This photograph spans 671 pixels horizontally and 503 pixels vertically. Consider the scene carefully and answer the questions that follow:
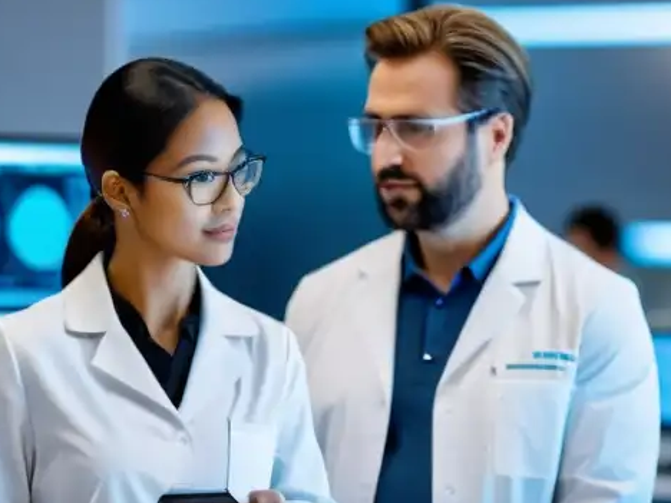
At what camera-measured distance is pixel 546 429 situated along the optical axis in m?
2.85

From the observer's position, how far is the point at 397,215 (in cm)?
291

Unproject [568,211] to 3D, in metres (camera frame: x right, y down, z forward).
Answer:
(0.77, -0.13, 6.61)

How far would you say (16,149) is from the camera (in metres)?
3.94

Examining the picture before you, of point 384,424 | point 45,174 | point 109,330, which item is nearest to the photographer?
point 109,330

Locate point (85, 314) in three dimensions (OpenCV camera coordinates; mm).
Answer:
(-308, 78, 2454)

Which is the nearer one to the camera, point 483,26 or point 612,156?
point 483,26

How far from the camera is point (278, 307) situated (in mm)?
5681

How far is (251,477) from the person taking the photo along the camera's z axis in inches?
83.1

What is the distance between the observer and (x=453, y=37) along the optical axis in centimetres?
294

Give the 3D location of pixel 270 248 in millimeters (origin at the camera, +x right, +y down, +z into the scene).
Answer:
(-185, -8, 5661)

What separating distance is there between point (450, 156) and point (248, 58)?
9.02 ft

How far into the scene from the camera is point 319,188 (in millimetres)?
6003

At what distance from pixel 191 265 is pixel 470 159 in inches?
22.8

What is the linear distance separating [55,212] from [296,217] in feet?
6.32

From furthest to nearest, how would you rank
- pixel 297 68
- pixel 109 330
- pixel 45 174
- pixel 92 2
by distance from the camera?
pixel 297 68 → pixel 92 2 → pixel 45 174 → pixel 109 330

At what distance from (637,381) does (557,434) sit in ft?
0.49

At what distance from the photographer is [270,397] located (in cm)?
246

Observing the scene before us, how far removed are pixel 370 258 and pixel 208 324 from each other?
65 centimetres

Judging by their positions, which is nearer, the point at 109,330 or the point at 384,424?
the point at 109,330

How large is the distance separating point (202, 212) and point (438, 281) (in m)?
0.70

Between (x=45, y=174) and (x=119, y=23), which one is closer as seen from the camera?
(x=45, y=174)

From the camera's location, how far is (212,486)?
2.41m
